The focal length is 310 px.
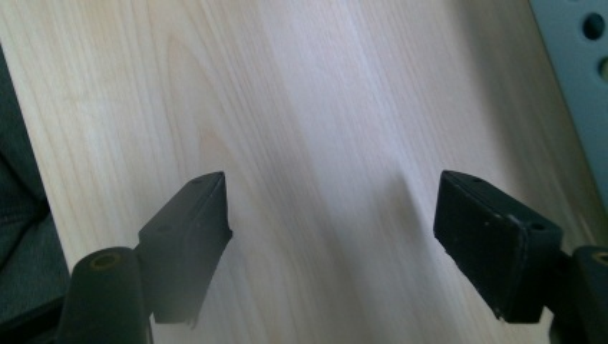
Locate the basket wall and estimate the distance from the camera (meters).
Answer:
[578,79], 0.113 meters

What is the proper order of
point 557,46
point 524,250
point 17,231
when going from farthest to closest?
point 17,231 > point 557,46 > point 524,250

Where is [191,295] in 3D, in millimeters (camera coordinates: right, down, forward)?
(-25, 28, 69)

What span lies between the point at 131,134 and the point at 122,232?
0.04m

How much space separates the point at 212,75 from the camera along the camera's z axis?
5.08 inches

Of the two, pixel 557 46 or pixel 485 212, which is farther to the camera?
pixel 557 46

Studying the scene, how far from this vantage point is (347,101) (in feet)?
0.42

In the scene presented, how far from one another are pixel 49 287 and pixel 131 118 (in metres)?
0.17

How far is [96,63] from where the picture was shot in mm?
131

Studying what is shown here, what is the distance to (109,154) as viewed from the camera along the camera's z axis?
0.13 metres

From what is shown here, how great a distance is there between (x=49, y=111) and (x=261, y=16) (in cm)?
9.8

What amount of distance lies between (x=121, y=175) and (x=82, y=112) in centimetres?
3.2

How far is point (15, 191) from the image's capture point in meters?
0.24

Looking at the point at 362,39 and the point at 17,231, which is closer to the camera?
the point at 362,39

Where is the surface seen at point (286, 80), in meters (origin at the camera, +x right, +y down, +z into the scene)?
(-0.007, -0.037, 0.129)

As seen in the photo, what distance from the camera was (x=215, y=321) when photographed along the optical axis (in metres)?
0.13

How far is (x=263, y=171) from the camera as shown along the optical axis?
0.13 metres

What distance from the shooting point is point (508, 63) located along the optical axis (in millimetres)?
125
